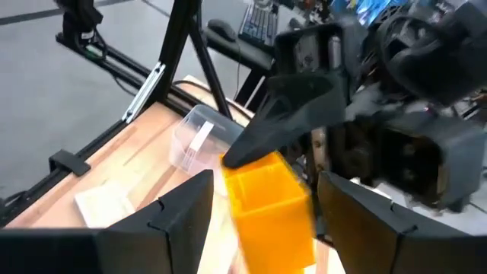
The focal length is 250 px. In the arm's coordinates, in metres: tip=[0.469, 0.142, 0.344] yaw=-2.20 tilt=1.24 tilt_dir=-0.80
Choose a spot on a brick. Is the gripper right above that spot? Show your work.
Brick: pixel (272, 203)
Where the gripper would land: (263, 184)
Offset right in the image: about 0.001 m
Offset up in the image: about -0.012 m
Image right, in the arm's axes = (cos(yaw), sin(yaw)) = (cos(-2.20), sin(-2.20)) = (-0.589, -0.808)
Image up, in the arm's axes = (-sin(yaw), cos(yaw)) = (0.808, -0.589)
Move = offset right * image right + offset up * image up = 0.001 * (-0.589, -0.808) + (-0.012) * (0.808, -0.589) = (-0.010, 0.006) m
Goal = tip + move = (0.469, 0.142) + (-0.010, 0.006) = (0.459, 0.148) m
Length of the move = sqrt((-0.010)^2 + 0.006^2) = 0.012 m
Lined up (within 0.02 m)? 0.012 < 0.02, so yes
